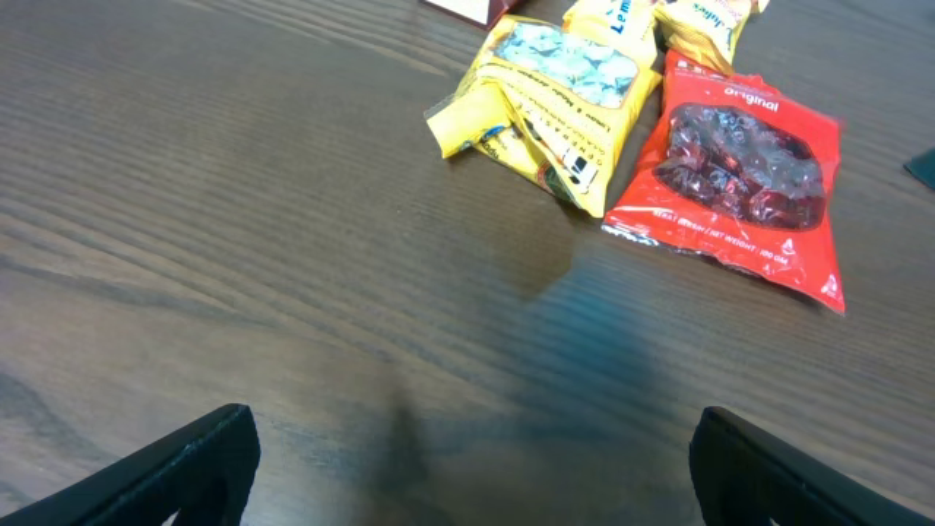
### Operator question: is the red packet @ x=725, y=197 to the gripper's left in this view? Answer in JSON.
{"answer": false}

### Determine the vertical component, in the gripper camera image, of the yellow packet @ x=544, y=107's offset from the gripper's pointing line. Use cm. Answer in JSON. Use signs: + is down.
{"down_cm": -4}

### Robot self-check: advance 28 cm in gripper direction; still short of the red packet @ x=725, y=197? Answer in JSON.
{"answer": false}

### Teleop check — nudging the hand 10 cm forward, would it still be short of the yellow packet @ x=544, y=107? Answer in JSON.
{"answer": true}

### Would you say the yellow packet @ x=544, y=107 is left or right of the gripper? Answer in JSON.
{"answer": "right"}

